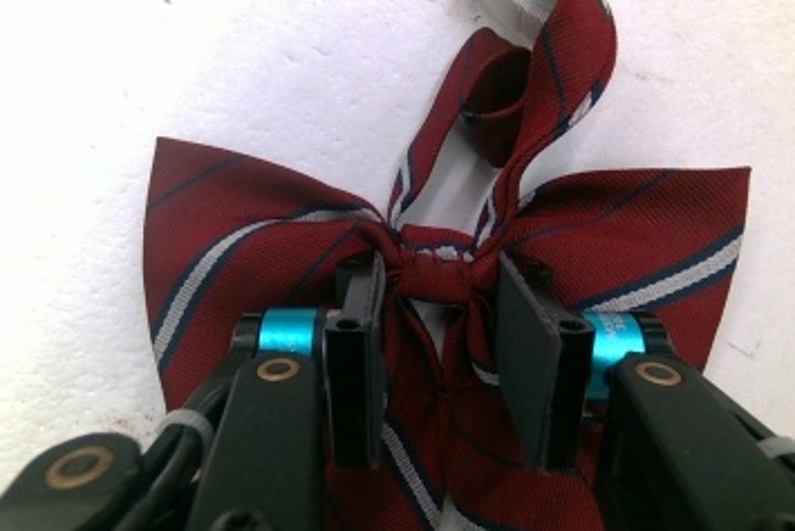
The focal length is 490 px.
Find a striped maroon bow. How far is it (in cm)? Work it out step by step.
Location: (254, 229)
Edge pixels: (144, 267), (733, 267)
Span in pixels = 733 − 144 = 589 px
Actual span ≈ 11.5 cm
Depth = focal length × actual span / span in pixels = 490 × 11.5 / 589 = 9.6 cm
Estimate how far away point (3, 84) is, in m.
0.119
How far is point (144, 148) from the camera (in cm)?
11.7
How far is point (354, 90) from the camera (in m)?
0.117
